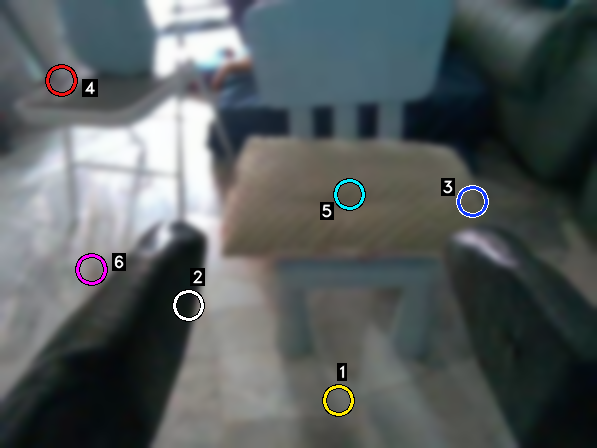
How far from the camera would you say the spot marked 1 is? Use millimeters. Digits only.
785

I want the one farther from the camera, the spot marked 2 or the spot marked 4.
spot marked 4

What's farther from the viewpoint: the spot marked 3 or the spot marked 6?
spot marked 6

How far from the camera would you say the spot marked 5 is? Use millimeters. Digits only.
621

